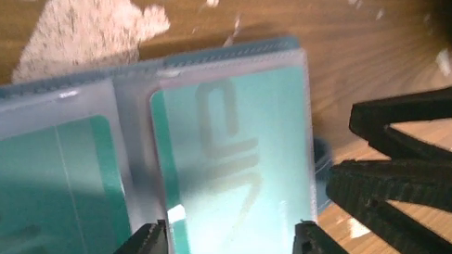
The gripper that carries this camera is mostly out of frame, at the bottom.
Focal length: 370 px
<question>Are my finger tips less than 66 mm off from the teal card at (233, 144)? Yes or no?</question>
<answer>Yes.</answer>
